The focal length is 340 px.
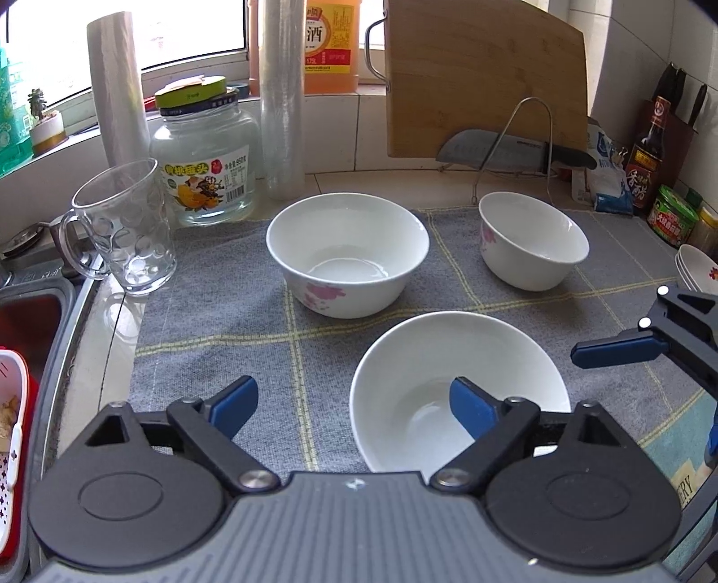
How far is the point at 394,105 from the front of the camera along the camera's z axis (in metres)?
0.31

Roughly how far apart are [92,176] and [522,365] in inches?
19.65

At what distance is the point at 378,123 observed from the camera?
39.2 centimetres

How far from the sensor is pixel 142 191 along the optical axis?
0.20 m

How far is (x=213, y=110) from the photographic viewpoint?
0.25 metres

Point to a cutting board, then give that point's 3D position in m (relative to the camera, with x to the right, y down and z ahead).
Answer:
(485, 76), at (0.159, -0.273, 0.316)

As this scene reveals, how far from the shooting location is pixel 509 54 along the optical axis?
12.14 inches

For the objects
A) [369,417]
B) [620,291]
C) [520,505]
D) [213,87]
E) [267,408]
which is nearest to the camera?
[520,505]

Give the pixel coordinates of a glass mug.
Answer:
(120, 224)

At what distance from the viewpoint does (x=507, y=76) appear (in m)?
0.32

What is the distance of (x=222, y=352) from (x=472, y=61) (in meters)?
0.41

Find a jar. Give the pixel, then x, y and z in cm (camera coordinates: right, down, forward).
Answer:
[204,157], at (-13.7, -13.1, 26.4)

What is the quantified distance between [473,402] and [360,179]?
1.181 feet

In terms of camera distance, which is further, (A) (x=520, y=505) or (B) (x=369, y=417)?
(B) (x=369, y=417)

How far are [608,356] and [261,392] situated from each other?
204 mm

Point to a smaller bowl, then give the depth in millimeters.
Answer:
(531, 239), 307 millimeters

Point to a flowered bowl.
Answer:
(348,250)

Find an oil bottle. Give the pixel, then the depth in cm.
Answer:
(330, 40), 30.3 cm

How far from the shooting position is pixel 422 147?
34.0 centimetres

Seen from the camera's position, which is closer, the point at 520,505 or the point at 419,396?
the point at 520,505

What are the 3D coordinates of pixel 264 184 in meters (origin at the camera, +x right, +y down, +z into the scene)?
(-0.103, -0.132, 0.358)

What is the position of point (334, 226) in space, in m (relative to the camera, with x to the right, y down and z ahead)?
(-0.016, -0.060, 0.268)

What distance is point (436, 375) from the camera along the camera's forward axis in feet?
0.62
